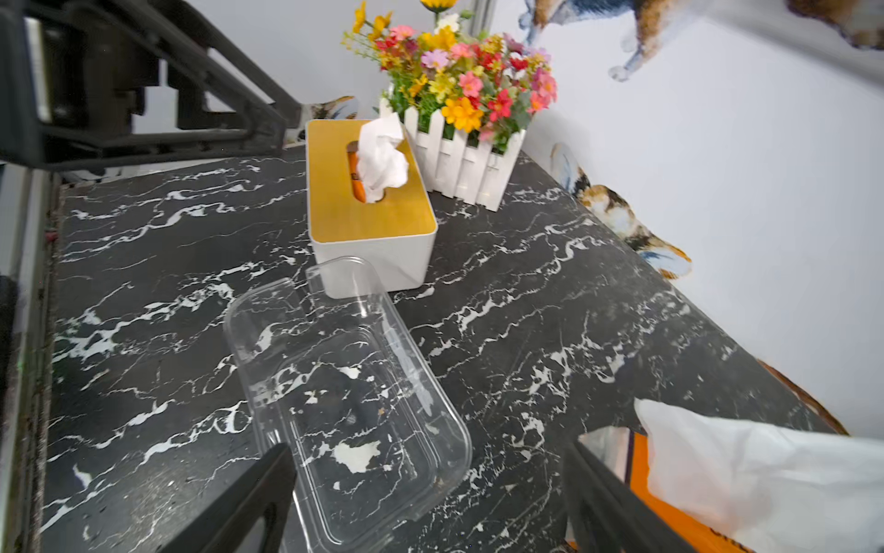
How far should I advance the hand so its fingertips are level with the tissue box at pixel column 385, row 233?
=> Around 9.3 in to go.
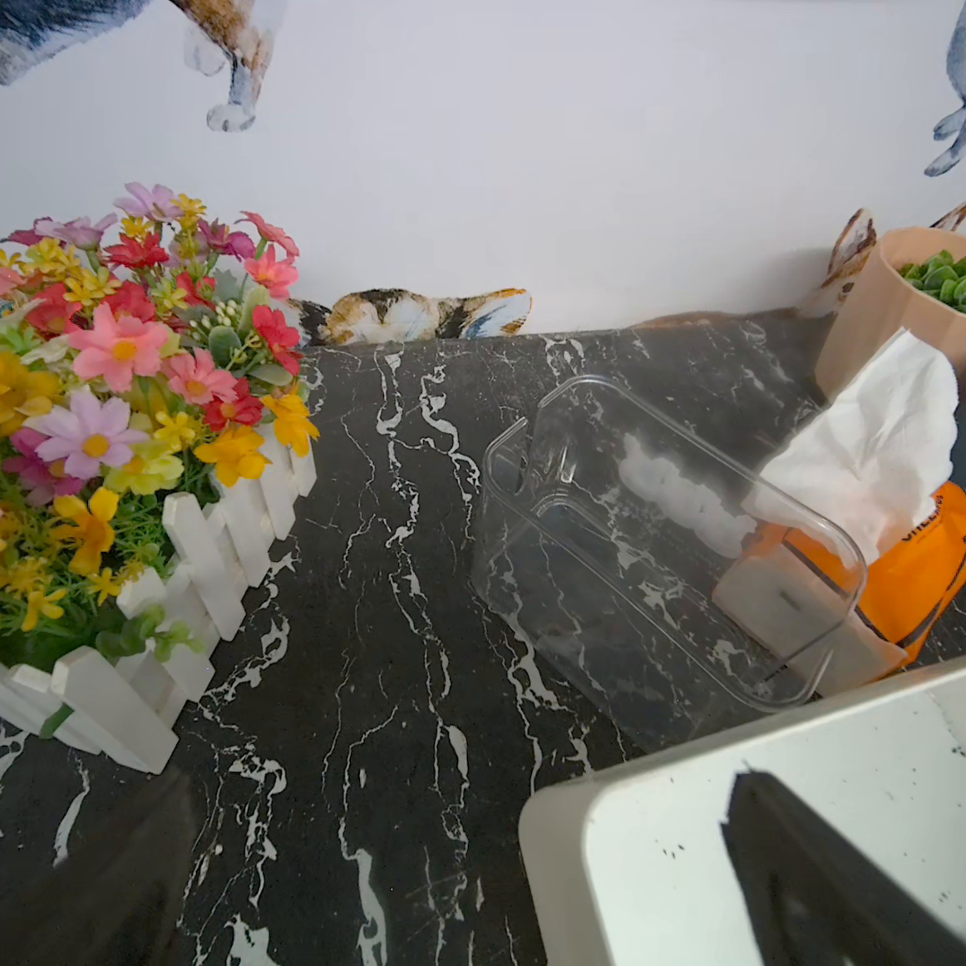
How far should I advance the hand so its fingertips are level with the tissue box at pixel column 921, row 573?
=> Around 7.9 in to go.
